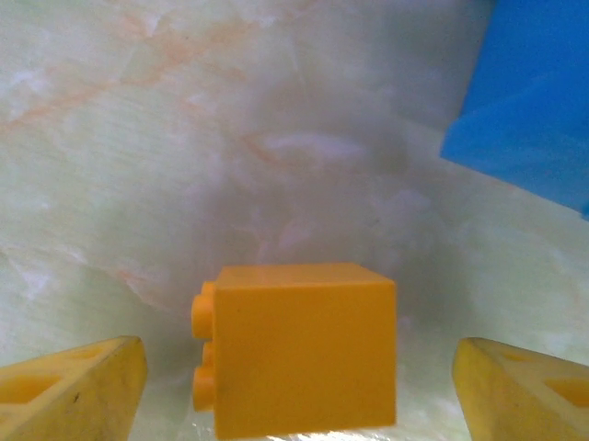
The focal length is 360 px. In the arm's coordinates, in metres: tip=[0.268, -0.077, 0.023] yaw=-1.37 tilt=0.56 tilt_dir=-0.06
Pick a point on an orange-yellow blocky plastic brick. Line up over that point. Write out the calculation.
Orange-yellow blocky plastic brick: at (305, 349)
Where the gripper would land: (298, 333)
Offset right in the picture ~ -0.002 m
Offset up in the picture ~ 0.002 m
Picture right, in the arm's axes = (cos(yaw), sin(yaw)) = (cos(-1.37), sin(-1.37)) = (0.199, -0.980)
Picture up, in the arm's axes = (-sin(yaw), cos(yaw)) = (0.980, 0.199)
Move = offset right * picture right + offset up * picture up = -0.002 * (0.199, -0.980) + 0.002 * (0.980, 0.199) = (0.002, 0.002) m
Target = tip + move = (0.268, -0.077) + (0.002, 0.002) = (0.270, -0.075) m
Distance to move = sqrt(0.002**2 + 0.002**2) = 0.003 m
Lined up already (within 0.02 m)? 0.003 < 0.02, so yes
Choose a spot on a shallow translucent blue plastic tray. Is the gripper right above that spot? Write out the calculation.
Shallow translucent blue plastic tray: at (534, 101)
Where the gripper would land: (298, 333)
Offset right in the picture ~ 0.032 m
Offset up in the picture ~ 0.049 m
Picture right, in the arm's axes = (cos(yaw), sin(yaw)) = (cos(-1.37), sin(-1.37)) = (0.199, -0.980)
Picture up, in the arm's axes = (-sin(yaw), cos(yaw)) = (0.980, 0.199)
Move = offset right * picture right + offset up * picture up = 0.032 * (0.199, -0.980) + 0.049 * (0.980, 0.199) = (0.054, -0.022) m
Target = tip + move = (0.268, -0.077) + (0.054, -0.022) = (0.322, -0.099) m
Distance to move = sqrt(0.054**2 + (-0.022)**2) = 0.058 m
Lined up (within 0.02 m)? 0.058 >= 0.02, so no
